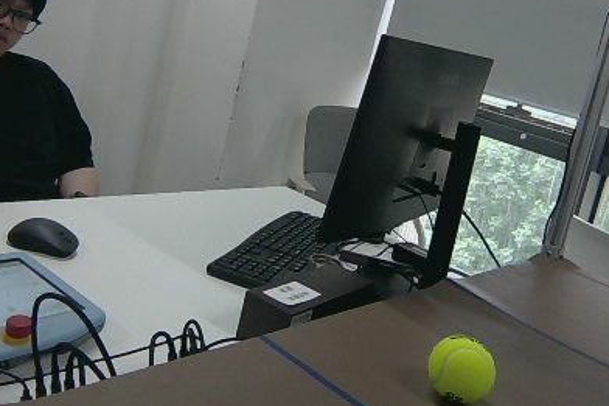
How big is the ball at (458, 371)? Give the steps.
True span ≈ 6.5 cm
Edge pixels: (438, 392), (483, 347)
Span in pixels = √((483 - 438)² + (392 - 347)²) = 64 px
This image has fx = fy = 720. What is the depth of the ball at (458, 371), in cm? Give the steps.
Distance from the camera = focal length · true span / span in pixels = 720 · 6.5 / 64 = 73.1 cm
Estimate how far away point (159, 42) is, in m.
2.55
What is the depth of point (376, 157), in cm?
109.4
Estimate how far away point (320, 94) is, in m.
2.70
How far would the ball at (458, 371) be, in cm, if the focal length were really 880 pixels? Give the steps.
Distance from the camera = focal length · true span / span in pixels = 880 · 6.5 / 64 = 89.4 cm
